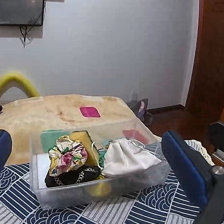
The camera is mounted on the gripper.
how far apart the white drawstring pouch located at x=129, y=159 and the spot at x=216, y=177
roughly 9.7 in
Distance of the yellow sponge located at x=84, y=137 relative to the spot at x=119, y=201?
~5.6 in
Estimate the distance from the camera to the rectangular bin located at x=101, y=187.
11.5 in from the camera.
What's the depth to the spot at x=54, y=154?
Roughly 11.0 in from the viewpoint.
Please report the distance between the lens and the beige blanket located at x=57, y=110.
31.8 in.
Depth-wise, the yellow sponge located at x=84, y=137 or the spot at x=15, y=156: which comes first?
The yellow sponge located at x=84, y=137 is closest.
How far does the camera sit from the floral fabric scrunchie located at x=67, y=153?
About 10.6 in.
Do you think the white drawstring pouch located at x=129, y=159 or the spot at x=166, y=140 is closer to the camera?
The spot at x=166, y=140 is nearer the lens.
